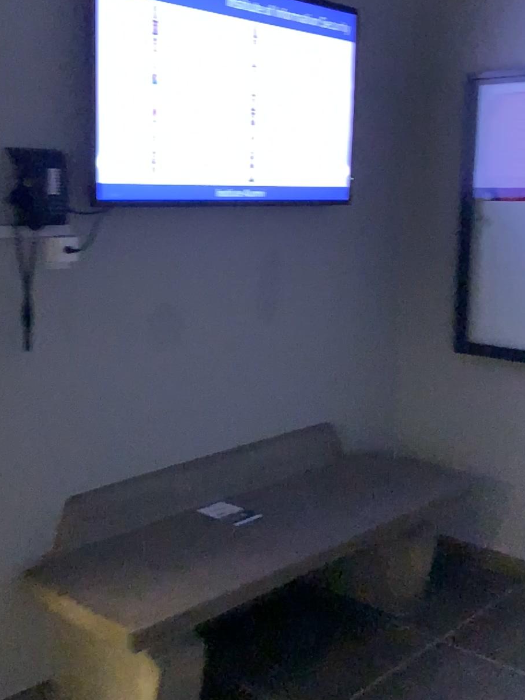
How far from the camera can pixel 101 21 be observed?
2529 millimetres

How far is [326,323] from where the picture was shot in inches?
144

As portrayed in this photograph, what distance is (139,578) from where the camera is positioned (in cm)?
254

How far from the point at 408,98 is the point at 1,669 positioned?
2654 millimetres

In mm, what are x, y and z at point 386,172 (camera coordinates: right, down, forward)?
(517, -739, 3810)

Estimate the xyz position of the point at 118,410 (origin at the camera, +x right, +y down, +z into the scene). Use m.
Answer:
(-0.45, 0.19, 2.88)

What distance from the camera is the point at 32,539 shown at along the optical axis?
2.69 metres

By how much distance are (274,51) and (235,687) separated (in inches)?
81.4

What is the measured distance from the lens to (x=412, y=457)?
396 centimetres

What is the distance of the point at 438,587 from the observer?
364 cm

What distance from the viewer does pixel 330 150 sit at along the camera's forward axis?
11.1ft

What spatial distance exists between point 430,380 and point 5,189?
7.10 feet

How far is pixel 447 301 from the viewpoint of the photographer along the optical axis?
152 inches

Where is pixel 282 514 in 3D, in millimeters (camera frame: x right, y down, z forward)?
(66, 542, 3113)

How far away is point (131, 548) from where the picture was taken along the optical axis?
2.74 meters

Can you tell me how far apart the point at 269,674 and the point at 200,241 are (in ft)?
4.59
